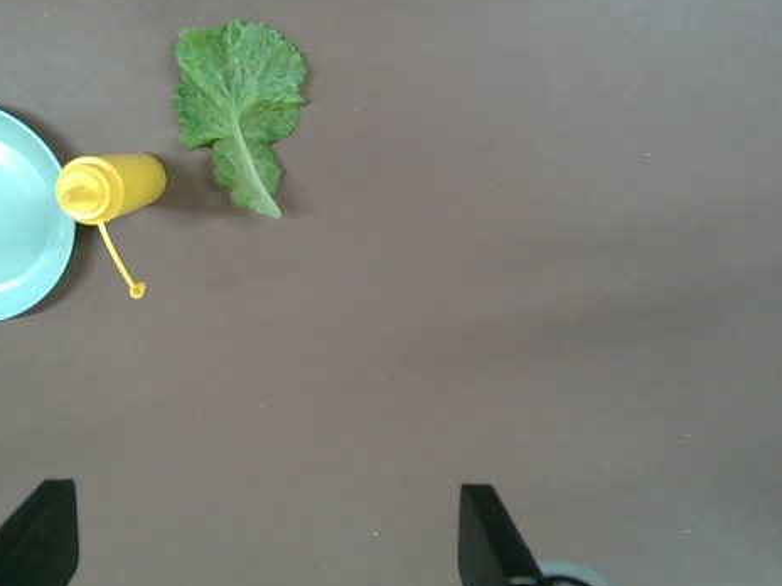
The horizontal and vertical correction to target the yellow squeeze bottle @ column 98, row 187 is 13.4 centimetres left and 7.7 centimetres up.
The horizontal and vertical correction to target the leaf @ column 240, row 98 is 5.1 centimetres left and 15.3 centimetres up.
Ignoring sideways offset, the leaf @ column 240, row 98 is ahead of the fingertips along the tool axis by 41.2 centimetres.
The axial distance from the jaws to the yellow squeeze bottle @ column 98, row 187 is 28.8 centimetres.
